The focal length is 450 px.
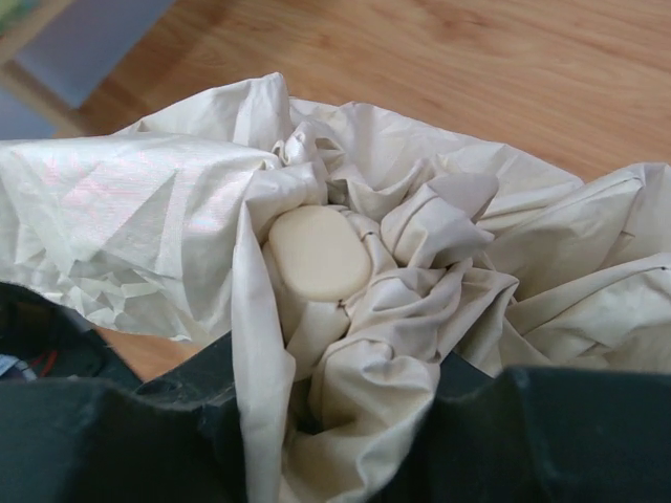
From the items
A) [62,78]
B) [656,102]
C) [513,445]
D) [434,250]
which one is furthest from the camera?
[62,78]

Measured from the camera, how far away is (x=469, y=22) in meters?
0.547

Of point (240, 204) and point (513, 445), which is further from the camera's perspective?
point (240, 204)

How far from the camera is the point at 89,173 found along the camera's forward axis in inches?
4.77

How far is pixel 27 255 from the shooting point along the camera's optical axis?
0.489 ft

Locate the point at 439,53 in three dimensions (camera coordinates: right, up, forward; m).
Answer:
(0.126, 0.239, 0.542)

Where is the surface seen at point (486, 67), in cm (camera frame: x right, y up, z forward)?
(17.5, 21.2, 51.8)

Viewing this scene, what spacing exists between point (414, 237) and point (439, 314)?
1.7 cm

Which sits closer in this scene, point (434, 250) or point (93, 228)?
point (434, 250)

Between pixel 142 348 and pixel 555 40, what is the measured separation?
1.914ft

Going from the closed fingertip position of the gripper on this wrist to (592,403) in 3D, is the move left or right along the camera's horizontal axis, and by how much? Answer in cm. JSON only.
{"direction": "right", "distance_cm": 2.7}

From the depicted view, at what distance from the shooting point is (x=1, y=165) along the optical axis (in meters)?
0.133

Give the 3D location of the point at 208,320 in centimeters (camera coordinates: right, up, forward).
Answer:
(-3.6, -2.0, 12.8)

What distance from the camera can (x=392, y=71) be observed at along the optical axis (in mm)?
549

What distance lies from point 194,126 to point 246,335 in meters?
0.107

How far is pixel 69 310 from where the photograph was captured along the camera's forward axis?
544 millimetres

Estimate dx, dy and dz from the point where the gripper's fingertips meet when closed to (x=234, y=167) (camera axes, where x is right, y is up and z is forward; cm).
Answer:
(-1.6, 3.7, -4.3)

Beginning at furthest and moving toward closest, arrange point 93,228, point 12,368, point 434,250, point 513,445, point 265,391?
point 12,368 → point 93,228 → point 434,250 → point 265,391 → point 513,445

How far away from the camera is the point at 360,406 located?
0.078m

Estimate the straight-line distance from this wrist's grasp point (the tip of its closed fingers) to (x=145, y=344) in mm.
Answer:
418

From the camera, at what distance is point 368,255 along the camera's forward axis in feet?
0.303

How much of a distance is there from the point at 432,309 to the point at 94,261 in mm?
99

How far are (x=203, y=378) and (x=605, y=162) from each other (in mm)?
483

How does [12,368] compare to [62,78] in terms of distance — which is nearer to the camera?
[12,368]

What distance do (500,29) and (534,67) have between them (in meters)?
0.069

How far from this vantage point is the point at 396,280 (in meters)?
0.088

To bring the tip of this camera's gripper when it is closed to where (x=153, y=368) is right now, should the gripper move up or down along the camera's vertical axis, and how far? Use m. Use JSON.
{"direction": "down", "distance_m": 0.111}
